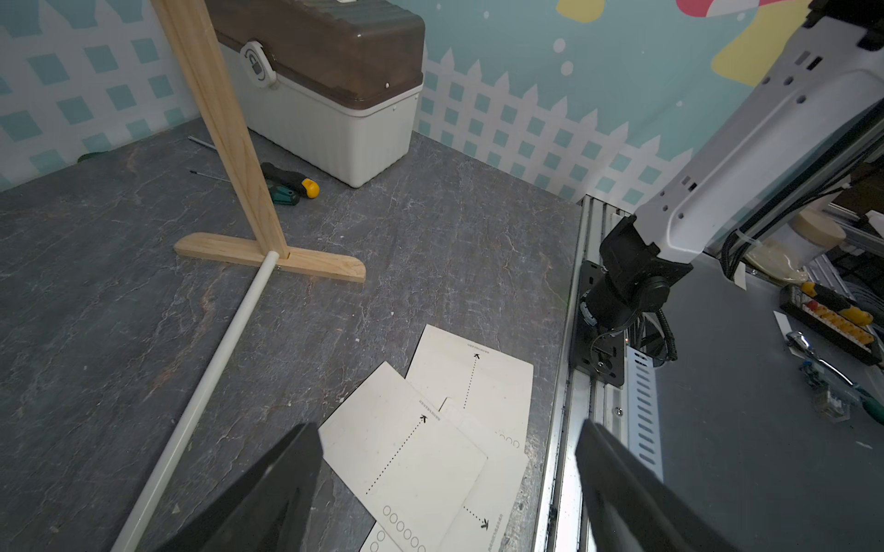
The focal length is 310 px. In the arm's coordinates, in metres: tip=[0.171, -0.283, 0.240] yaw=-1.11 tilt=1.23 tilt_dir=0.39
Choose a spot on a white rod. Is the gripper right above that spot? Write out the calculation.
White rod: pixel (142, 512)
Spot straight below the gripper: (390, 527)
Error right in the picture: about -0.184 m
Error up in the picture: about 0.004 m
Picture right, in the arm's axes = (cos(yaw), sin(yaw)) = (cos(-1.11), sin(-1.11)) = (0.445, -0.896)
Picture up, in the arm's axes = (-sin(yaw), cos(yaw)) = (0.896, 0.445)
Move = error right * picture right + error up * picture up = -0.184 * (0.445, -0.896) + 0.004 * (0.896, 0.445) = (-0.078, 0.167) m
New position = tip + move = (0.171, -0.283) + (-0.078, 0.167) = (0.093, -0.116) m
Distance to move = sqrt((-0.078)^2 + 0.167^2) = 0.184 m
Lined up (within 0.02 m)? 0.184 >= 0.02, so no
